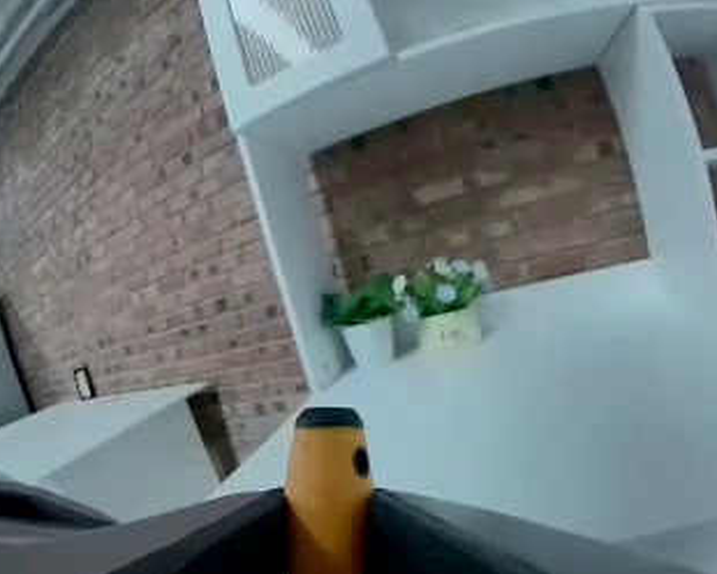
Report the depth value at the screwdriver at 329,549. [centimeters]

8.6 cm.

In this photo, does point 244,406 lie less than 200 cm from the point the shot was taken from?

Yes.

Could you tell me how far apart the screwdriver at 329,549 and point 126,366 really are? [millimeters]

1475 mm.

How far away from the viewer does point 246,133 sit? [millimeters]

608 mm.

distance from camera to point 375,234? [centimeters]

87.0 cm.

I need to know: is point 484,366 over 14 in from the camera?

Yes.

